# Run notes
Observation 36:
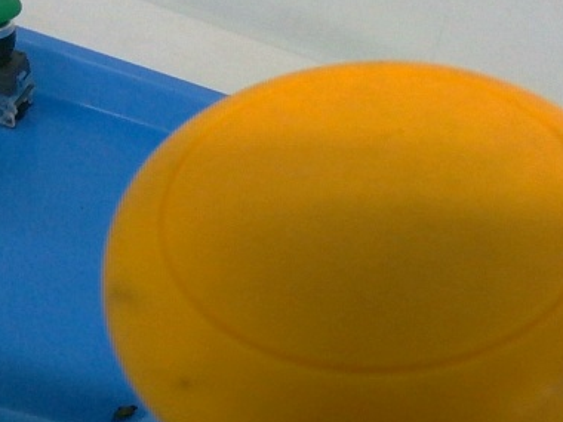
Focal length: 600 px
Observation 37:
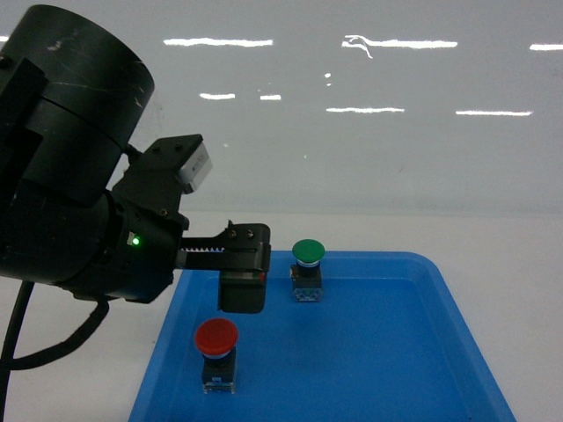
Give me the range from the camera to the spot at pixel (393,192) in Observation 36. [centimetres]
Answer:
6.5 cm
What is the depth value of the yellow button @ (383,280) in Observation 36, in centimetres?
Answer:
5.9 cm
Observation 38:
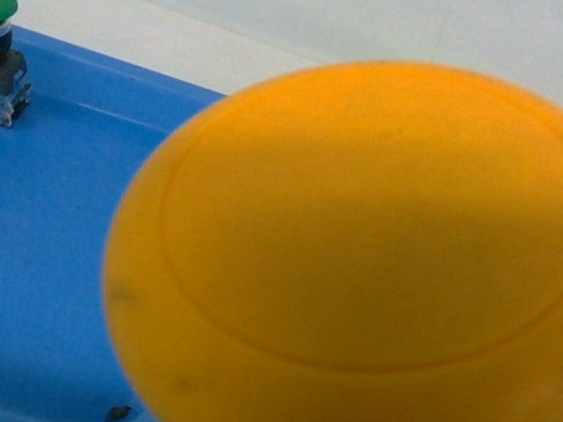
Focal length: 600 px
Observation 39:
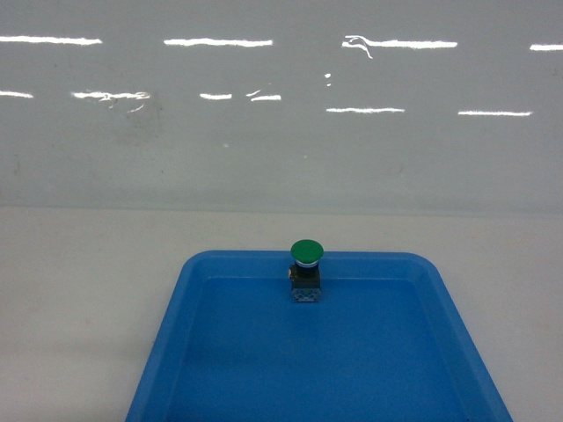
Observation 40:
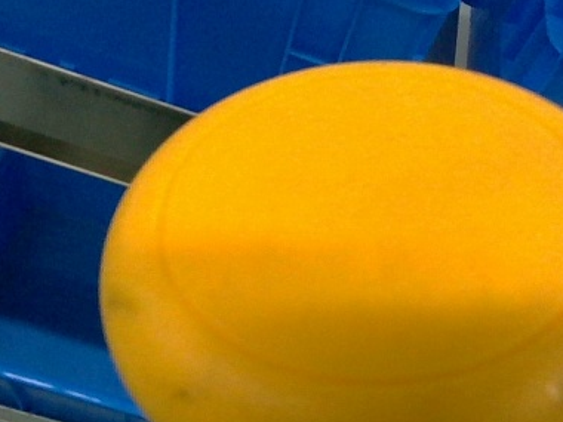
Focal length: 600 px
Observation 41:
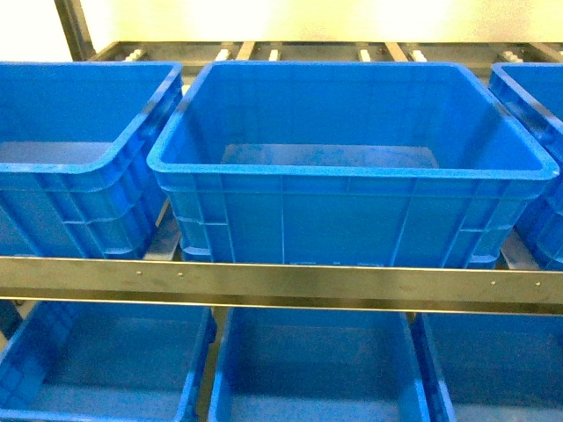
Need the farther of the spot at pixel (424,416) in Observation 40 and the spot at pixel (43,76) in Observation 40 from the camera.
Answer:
The spot at pixel (43,76) in Observation 40
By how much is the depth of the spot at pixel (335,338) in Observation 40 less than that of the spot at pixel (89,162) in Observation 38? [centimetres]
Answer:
31.1 cm
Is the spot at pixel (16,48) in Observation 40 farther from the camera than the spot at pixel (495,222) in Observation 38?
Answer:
Yes
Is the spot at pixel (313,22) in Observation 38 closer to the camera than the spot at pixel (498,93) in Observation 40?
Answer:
No
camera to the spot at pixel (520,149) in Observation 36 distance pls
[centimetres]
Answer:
6.7 cm
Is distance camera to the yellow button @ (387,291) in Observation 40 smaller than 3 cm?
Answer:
No
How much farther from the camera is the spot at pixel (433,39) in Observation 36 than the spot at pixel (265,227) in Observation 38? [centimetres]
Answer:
48.2 cm
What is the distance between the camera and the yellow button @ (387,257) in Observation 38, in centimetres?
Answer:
5.9 cm
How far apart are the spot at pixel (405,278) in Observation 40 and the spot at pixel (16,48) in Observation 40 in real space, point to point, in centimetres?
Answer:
37.7 cm
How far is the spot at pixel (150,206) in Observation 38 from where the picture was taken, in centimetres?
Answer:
6.7 cm
